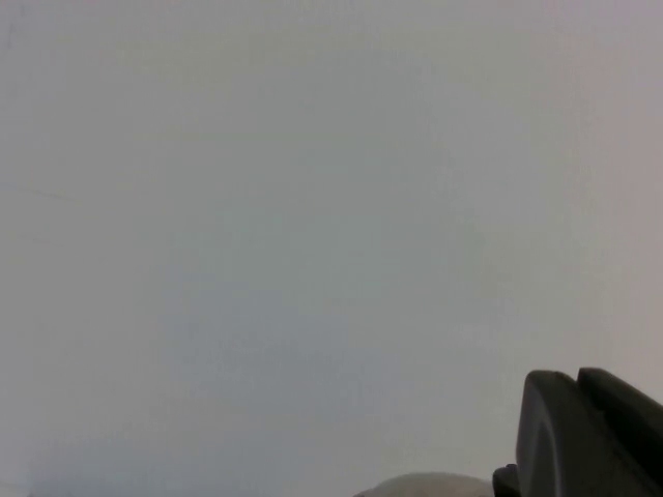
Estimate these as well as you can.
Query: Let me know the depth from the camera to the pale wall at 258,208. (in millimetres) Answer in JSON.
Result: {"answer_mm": 565}
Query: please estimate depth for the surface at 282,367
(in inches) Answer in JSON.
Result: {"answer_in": 23.9}
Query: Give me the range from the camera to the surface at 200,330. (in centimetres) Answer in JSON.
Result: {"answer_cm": 59.6}
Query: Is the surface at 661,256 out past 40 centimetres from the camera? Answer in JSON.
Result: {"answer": true}
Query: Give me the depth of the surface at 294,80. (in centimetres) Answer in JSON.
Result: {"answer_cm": 53.9}
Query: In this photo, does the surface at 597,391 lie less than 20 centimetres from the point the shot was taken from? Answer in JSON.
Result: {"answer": true}
